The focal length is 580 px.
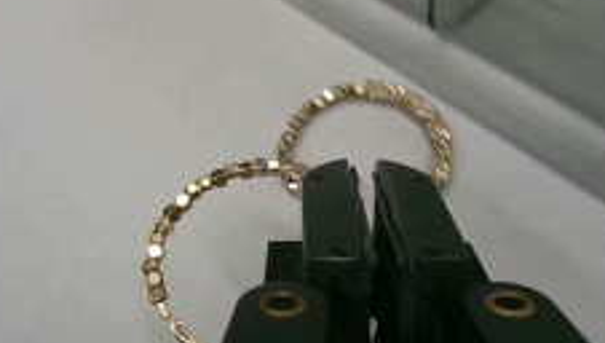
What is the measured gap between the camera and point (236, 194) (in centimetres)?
14.6

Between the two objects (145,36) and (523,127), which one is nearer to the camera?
(523,127)

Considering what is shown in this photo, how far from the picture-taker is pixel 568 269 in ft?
0.41

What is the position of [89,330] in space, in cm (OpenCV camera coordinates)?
(-4.7, 3.6, 13.0)

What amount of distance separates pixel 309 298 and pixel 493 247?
73 mm

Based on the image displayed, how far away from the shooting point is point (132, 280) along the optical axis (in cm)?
13.6

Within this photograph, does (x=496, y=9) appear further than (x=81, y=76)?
No

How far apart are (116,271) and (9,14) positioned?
0.11 m

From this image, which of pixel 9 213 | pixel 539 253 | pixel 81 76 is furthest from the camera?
pixel 81 76

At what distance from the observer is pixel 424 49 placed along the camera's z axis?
16.4 cm

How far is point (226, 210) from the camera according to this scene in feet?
0.47

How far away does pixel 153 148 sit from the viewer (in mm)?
157

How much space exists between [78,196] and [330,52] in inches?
3.13

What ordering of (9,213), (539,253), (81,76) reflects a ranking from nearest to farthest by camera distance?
1. (539,253)
2. (9,213)
3. (81,76)

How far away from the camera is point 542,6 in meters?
0.12

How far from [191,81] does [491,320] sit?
124 mm

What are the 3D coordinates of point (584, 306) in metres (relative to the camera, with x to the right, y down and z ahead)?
(0.059, 0.028, 0.120)

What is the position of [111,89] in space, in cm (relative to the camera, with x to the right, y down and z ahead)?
(-5.6, -2.4, 17.1)

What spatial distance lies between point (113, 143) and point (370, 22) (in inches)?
3.21

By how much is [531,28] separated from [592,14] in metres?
0.02

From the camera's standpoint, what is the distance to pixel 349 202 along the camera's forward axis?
8.9 centimetres

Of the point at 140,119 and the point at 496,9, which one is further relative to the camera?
the point at 140,119

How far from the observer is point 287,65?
0.549 ft
